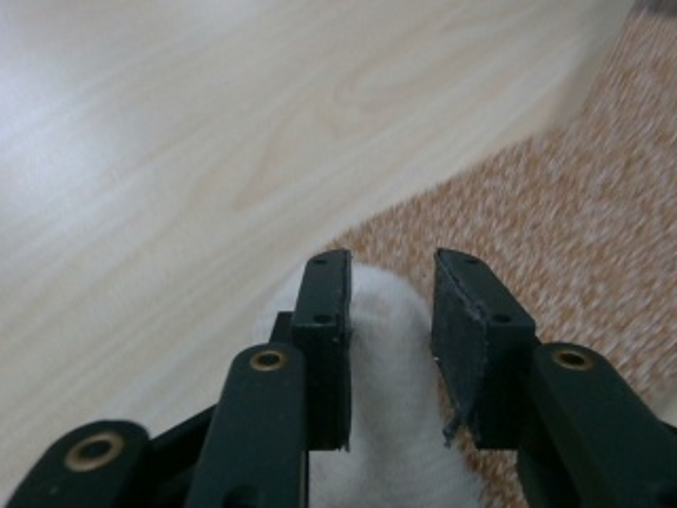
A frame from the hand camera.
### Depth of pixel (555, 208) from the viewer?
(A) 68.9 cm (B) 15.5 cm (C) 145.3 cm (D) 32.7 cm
B

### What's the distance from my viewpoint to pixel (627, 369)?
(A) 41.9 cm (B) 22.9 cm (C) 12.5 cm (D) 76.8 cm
C

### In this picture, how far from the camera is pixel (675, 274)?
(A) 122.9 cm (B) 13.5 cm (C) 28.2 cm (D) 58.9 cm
B

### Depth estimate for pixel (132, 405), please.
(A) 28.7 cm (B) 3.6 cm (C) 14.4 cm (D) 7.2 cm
C

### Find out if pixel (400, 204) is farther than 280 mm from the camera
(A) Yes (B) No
B

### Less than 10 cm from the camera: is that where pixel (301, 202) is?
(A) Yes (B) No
B

